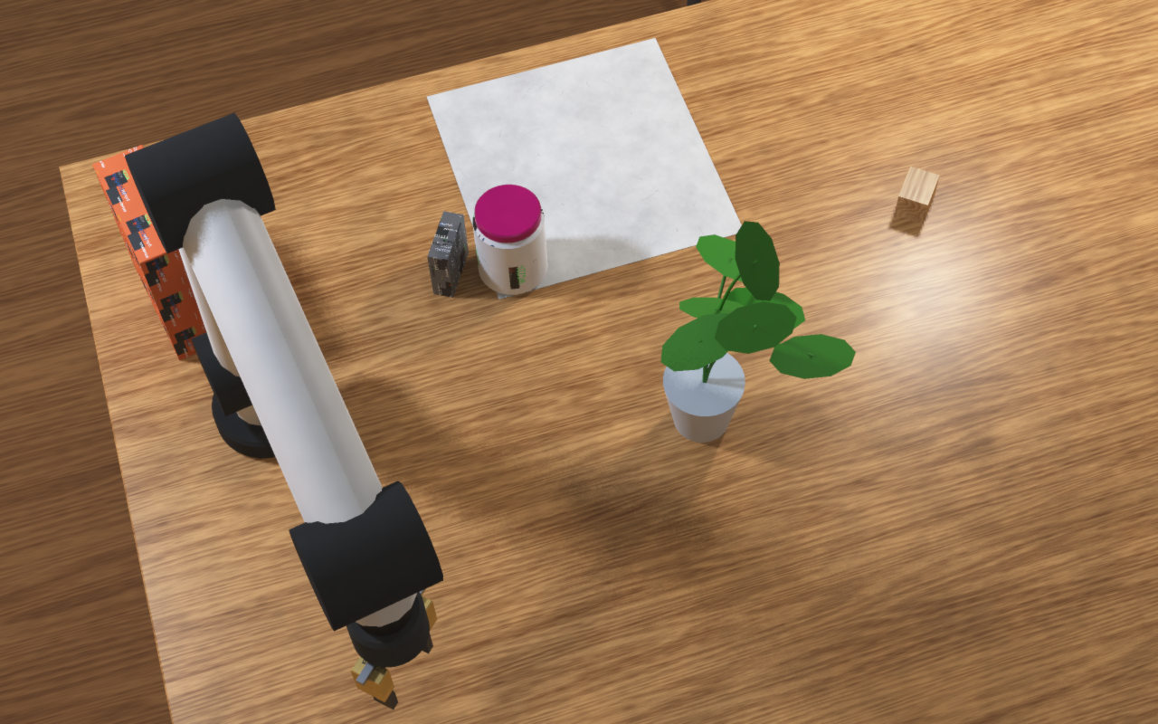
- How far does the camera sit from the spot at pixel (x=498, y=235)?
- 2.08 m
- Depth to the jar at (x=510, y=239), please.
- 2.09 m
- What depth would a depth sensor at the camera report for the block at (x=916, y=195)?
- 2.21 m
